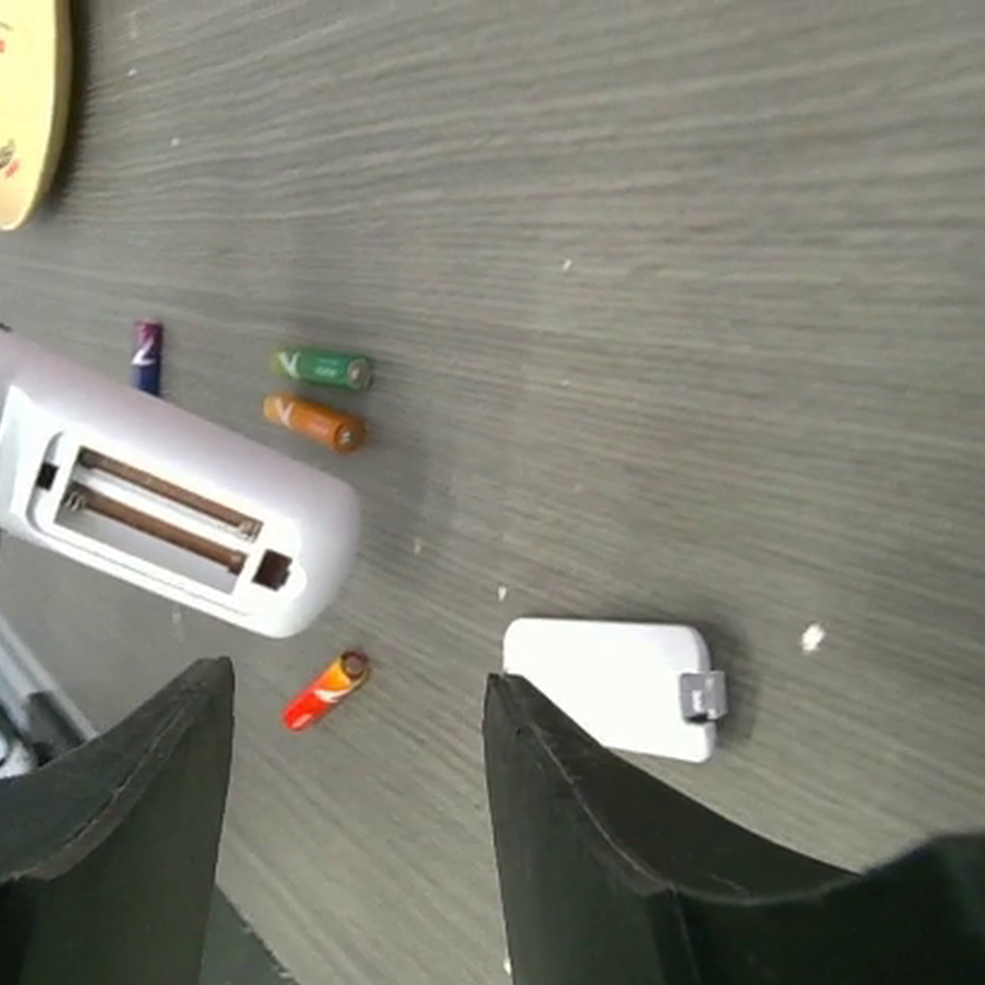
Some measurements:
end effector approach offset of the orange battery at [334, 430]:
0.12 meters
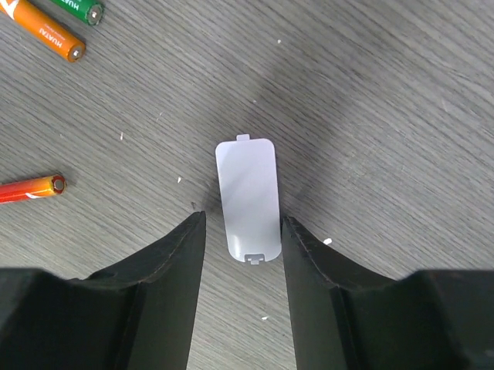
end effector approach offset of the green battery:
0.05 meters
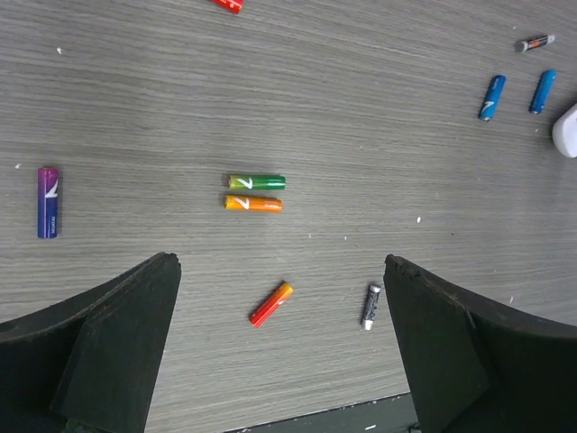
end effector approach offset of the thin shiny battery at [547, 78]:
0.25 meters
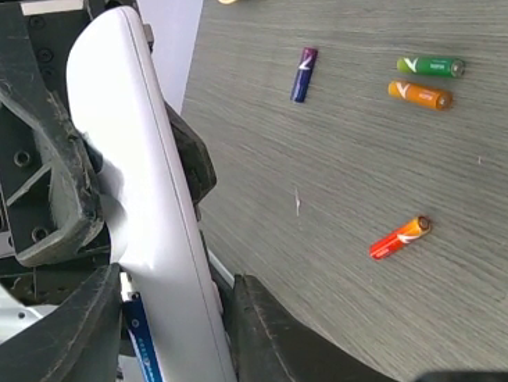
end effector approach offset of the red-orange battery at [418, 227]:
0.10 meters
